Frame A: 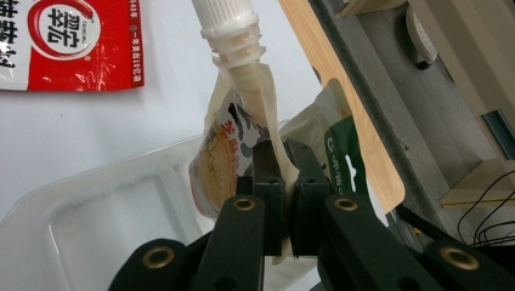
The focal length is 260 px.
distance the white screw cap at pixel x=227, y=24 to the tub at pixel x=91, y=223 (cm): 24.1
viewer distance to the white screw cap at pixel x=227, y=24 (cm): 7.6
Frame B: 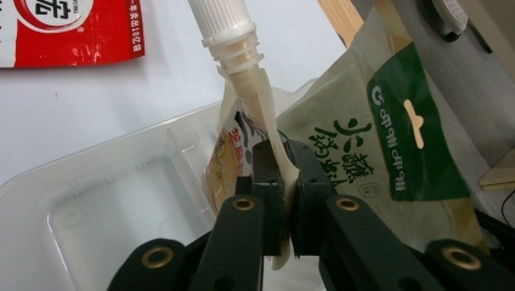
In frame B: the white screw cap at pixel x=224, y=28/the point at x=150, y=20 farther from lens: point at x=150, y=20
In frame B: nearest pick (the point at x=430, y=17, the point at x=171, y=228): point at x=171, y=228
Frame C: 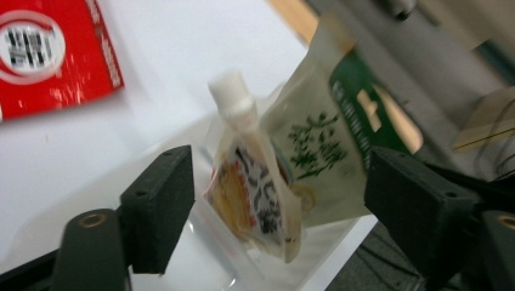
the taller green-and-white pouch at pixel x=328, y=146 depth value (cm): 20.5
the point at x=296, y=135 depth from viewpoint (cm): 22.3
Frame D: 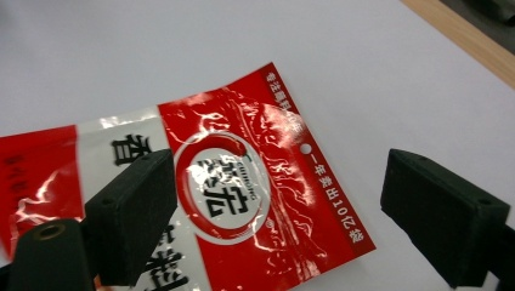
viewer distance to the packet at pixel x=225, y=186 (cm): 18.3
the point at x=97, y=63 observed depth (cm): 22.3
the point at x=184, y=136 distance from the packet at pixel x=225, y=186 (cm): 5.1
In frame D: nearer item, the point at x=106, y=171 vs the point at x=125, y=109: point at x=106, y=171
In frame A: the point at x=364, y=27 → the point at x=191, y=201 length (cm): 161.6
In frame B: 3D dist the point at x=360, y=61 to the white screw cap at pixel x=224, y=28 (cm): 11.5
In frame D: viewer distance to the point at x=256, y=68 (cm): 24.2
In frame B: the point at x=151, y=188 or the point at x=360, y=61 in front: point at x=360, y=61
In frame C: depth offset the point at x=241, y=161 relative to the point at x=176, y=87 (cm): -14.8
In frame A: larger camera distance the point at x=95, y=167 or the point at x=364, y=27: point at x=364, y=27
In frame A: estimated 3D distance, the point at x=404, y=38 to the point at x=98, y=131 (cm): 188.5
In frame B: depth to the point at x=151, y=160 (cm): 23.3
